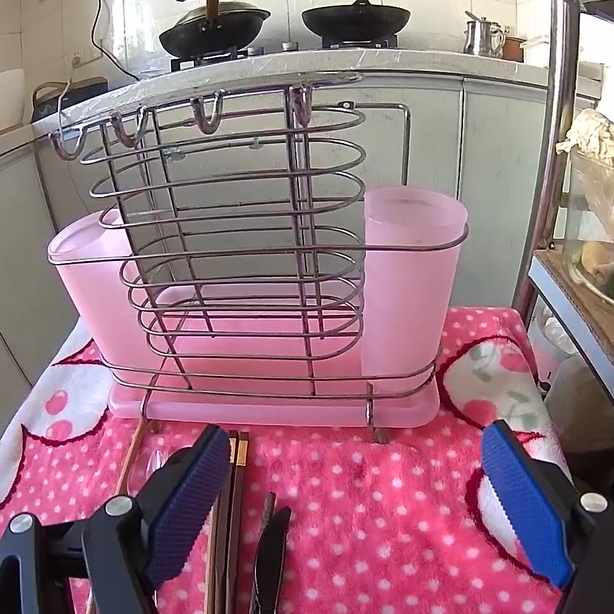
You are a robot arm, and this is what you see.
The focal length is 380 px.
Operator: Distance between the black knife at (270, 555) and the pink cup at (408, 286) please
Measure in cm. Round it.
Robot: About 18 cm.
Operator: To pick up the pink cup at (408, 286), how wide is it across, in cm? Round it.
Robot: About 5 cm.
